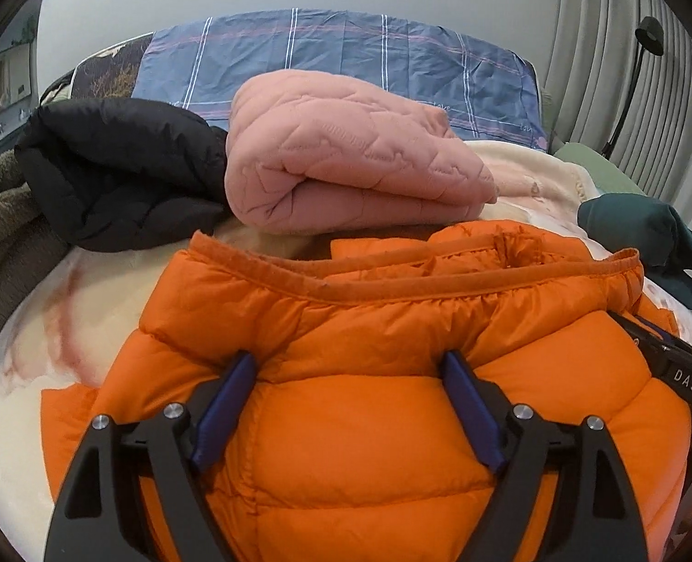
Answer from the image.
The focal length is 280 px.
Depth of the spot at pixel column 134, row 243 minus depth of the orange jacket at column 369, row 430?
Around 8.6 centimetres deeper.
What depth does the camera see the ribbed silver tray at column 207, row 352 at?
I don't see the ribbed silver tray anywhere in the frame.
